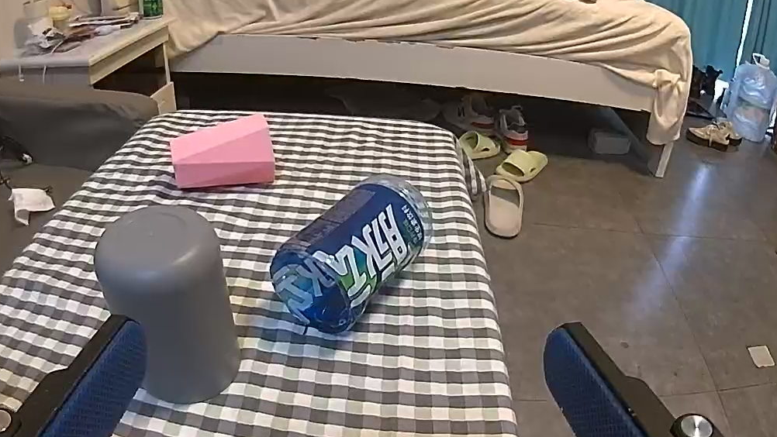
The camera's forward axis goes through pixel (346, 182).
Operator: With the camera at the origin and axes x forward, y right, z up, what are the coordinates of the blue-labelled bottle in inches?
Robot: [10.9, -0.5, -2.1]
